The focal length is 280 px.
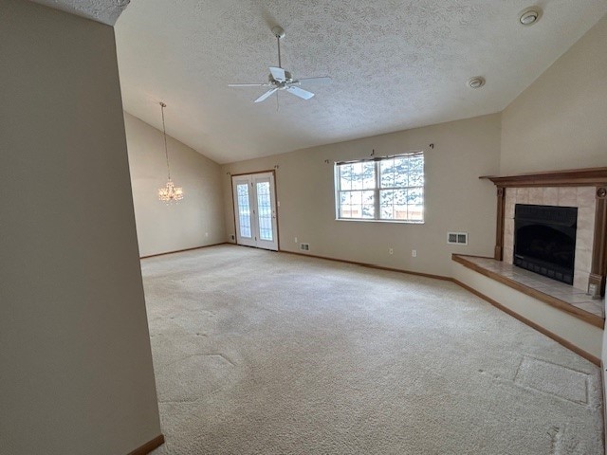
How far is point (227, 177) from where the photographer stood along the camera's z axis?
8.59 m

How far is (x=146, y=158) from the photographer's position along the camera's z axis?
7.02 metres

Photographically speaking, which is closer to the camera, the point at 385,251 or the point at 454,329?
the point at 454,329

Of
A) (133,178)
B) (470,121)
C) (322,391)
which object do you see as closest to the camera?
(322,391)

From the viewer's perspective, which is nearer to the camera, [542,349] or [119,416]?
[119,416]

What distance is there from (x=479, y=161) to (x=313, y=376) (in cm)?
386

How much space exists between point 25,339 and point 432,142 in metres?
5.08

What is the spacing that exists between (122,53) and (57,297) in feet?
14.3

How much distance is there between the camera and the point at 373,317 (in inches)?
132

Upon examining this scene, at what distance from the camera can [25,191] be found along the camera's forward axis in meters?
1.27

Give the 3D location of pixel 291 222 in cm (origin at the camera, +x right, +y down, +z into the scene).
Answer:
(-30, -13, 698)

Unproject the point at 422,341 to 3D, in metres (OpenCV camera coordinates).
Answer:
(1.18, 1.13, 2.78)

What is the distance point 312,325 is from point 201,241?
6.09 m

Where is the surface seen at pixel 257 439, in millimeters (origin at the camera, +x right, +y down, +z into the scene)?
(-284, 1309, 1730)

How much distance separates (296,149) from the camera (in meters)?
6.52

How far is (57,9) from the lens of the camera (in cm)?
131

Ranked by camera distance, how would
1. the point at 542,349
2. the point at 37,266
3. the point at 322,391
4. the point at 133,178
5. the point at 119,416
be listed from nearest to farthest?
the point at 37,266
the point at 119,416
the point at 322,391
the point at 542,349
the point at 133,178

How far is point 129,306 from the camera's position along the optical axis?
160cm

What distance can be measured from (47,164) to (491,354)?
3.47 meters

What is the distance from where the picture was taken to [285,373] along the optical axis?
7.73ft

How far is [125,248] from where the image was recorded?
157 centimetres

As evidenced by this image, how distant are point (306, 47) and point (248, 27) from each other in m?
0.68

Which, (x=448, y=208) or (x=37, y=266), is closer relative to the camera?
(x=37, y=266)
